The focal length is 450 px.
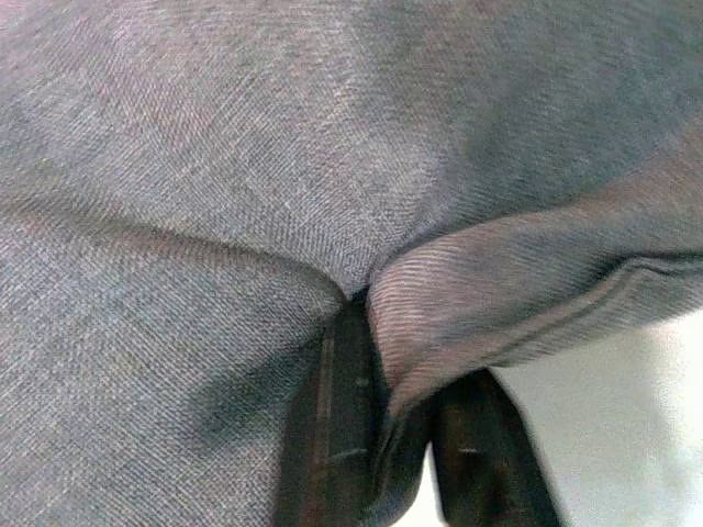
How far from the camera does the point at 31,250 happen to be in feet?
0.240

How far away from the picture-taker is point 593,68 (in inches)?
2.90

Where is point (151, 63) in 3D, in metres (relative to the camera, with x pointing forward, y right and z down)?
(0.079, -0.036, -0.035)

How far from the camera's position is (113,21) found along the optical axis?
0.081m

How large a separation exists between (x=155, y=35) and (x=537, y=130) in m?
0.070

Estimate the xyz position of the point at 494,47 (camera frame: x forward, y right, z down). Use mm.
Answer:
(72, 23, -34)

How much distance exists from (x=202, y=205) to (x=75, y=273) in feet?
0.086

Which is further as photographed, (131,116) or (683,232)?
(131,116)

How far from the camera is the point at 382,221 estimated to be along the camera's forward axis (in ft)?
0.263

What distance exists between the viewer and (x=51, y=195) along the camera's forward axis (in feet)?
0.281

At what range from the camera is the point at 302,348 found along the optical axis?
0.088 metres

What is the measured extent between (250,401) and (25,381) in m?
0.037

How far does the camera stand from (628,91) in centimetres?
7.7

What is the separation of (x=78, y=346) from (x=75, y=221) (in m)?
0.024

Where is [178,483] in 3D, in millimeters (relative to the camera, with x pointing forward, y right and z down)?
(80, -31, 41)

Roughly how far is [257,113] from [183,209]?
0.025 metres

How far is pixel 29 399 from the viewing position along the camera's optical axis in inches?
2.93

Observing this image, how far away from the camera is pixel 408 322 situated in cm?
6.8
